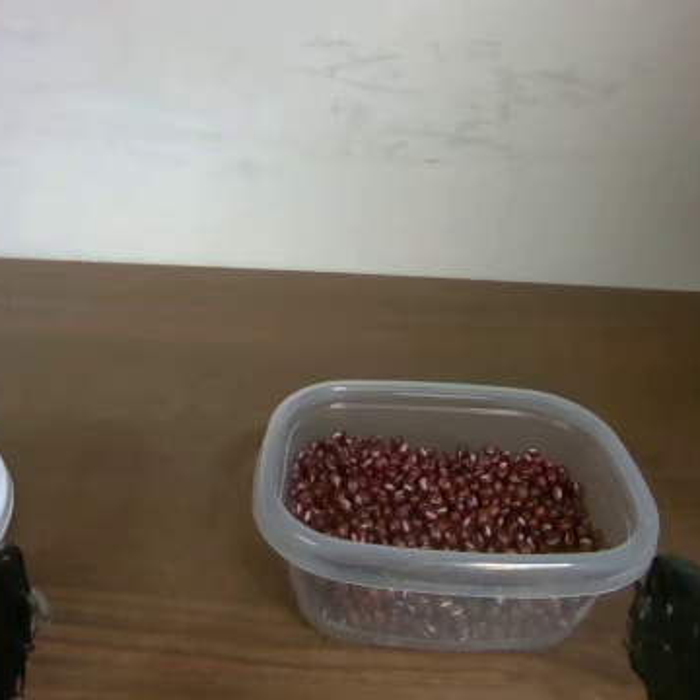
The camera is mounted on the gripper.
the bowl at x=420, y=599 real width: 15.5 cm.
the bowl at x=420, y=599 observed depth: 23.8 cm.
